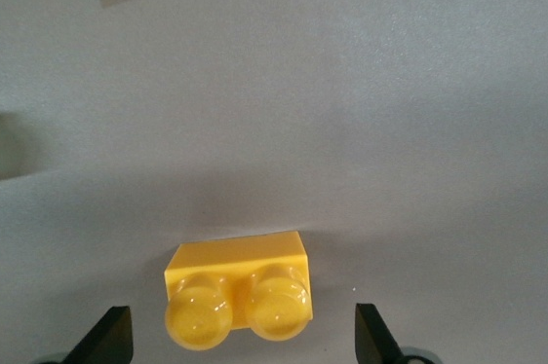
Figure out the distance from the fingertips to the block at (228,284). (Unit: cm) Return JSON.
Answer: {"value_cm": 1.4}
